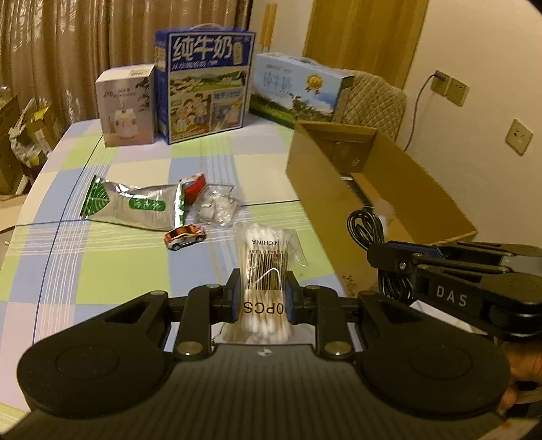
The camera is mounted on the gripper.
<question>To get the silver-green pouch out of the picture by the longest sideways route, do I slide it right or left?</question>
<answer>right</answer>
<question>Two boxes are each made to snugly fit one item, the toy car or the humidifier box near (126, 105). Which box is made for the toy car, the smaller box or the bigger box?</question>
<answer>the smaller box</answer>
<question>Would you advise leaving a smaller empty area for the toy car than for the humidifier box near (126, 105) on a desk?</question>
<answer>yes</answer>
